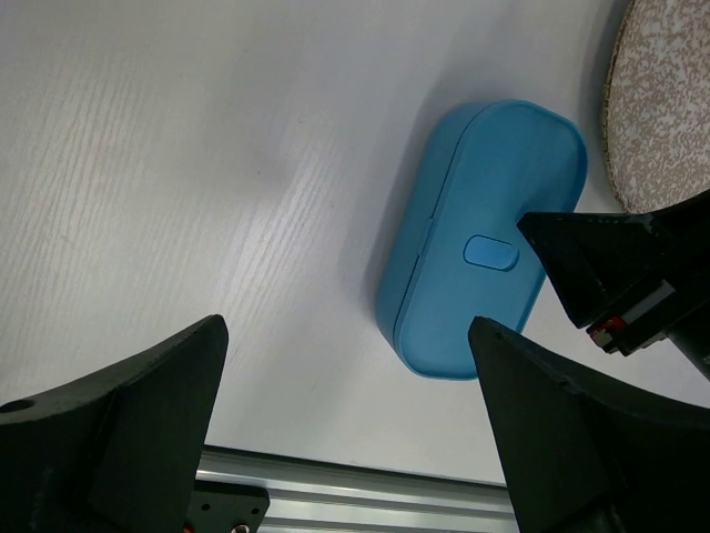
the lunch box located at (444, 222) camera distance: 26.4 cm
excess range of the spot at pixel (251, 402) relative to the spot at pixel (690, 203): 12.9 cm
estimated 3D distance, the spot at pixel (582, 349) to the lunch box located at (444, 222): 25.6 cm
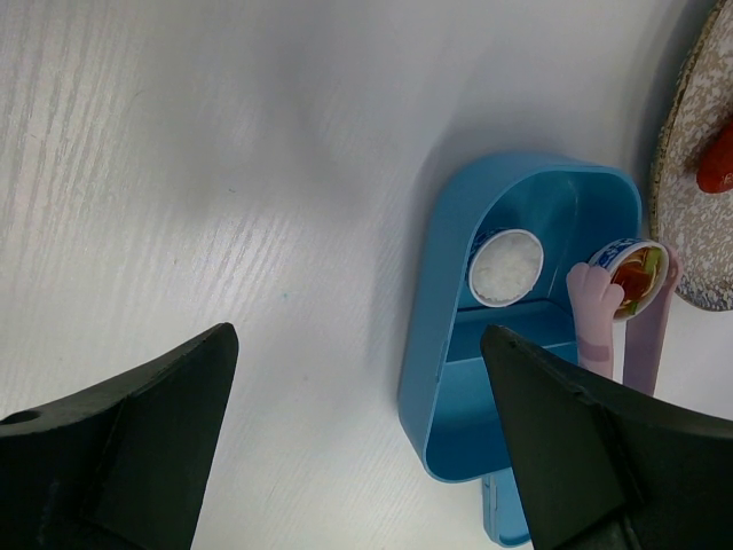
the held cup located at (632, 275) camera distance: 21.4 cm
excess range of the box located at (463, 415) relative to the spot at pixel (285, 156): 11.1 cm
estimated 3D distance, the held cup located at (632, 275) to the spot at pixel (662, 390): 24.1 cm
